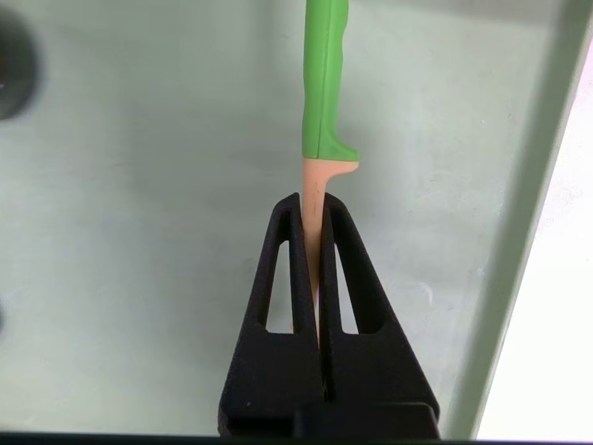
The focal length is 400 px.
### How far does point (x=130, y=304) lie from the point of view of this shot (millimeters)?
185 millimeters

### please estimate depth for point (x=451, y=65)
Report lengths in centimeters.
16 centimeters

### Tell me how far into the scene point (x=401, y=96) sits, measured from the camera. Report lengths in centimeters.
17 centimeters

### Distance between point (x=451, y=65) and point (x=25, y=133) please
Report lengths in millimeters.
184 millimeters

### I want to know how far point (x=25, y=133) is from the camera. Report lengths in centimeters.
17 centimeters

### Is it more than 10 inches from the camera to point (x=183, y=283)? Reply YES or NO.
NO

